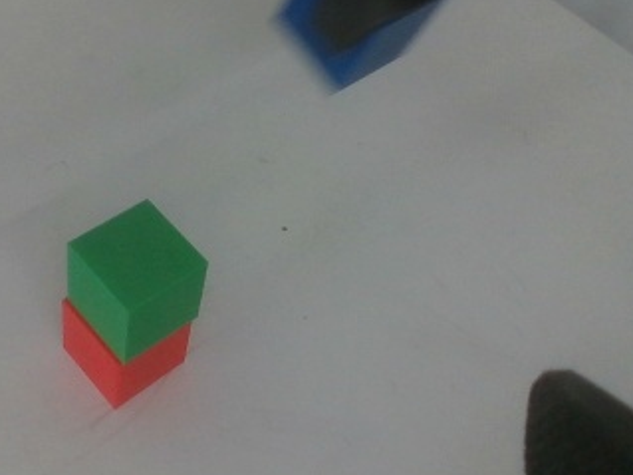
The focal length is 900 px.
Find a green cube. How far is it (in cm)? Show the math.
Pixel: (135, 265)
Opposite edges: (95, 229), (178, 328)
Apparent span = √((178 − 95)² + (328 − 229)²) = 129 px
Physical span ≈ 6.8 cm
Depth = focal length × physical span / apparent span = 900 × 6.8 / 129 = 47.4 cm
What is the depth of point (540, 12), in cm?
76.3
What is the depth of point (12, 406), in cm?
49.7
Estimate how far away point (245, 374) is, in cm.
52.1
